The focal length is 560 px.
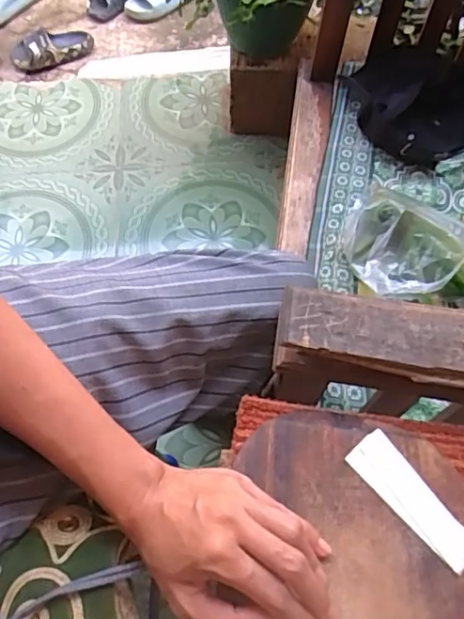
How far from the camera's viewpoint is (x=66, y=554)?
1.358 ft

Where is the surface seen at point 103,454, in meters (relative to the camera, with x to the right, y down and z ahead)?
(-0.090, 0.099, 0.395)

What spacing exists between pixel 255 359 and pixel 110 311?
0.501 ft

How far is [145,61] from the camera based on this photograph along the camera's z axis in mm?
1484

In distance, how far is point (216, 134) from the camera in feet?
4.160

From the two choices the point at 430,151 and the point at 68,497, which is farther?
the point at 430,151

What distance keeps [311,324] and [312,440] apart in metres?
0.089

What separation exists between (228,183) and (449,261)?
60.3 cm

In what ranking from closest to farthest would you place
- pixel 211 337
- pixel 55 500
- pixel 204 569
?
pixel 204 569 → pixel 55 500 → pixel 211 337

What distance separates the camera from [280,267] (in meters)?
0.532

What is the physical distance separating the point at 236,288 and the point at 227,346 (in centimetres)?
5.2

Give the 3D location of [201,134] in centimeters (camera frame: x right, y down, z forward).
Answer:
(-7.2, -41.1, 127.2)

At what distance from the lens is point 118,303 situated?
0.459 meters

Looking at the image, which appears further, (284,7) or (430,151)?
(284,7)

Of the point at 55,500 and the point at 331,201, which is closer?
the point at 55,500

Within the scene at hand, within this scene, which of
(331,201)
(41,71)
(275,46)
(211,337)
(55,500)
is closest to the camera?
(55,500)

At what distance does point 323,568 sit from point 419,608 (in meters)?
0.064

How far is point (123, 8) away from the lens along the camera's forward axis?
61.84 inches

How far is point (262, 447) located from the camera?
43.7 cm

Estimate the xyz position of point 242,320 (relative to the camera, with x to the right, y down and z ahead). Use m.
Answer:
(0.009, 0.008, 0.500)

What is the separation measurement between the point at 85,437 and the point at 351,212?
54.0cm

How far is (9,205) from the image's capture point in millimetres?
1148

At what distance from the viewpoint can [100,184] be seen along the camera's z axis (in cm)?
118.5
